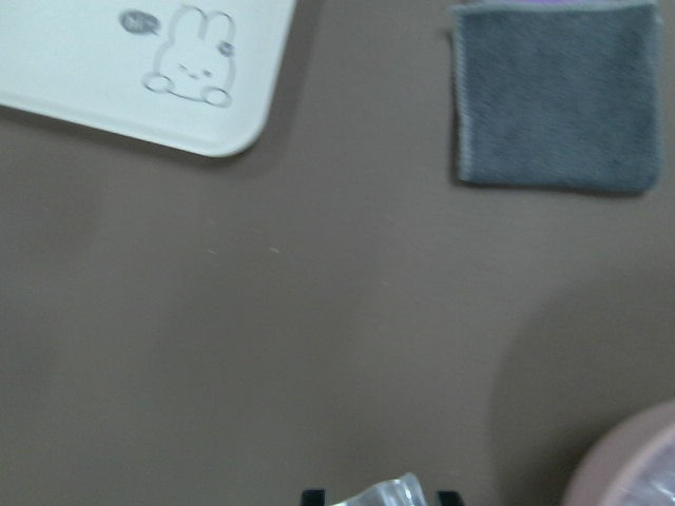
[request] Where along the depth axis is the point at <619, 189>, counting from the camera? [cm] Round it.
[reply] Somewhere near 30 cm.
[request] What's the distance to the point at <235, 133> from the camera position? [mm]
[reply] Maybe 323 mm.
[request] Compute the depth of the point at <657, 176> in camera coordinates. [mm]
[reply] Close to 299 mm.
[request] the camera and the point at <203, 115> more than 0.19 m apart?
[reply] Yep
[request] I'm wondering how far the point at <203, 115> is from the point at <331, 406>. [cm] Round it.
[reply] Estimated: 21 cm.
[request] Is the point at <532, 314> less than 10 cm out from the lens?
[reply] Nope
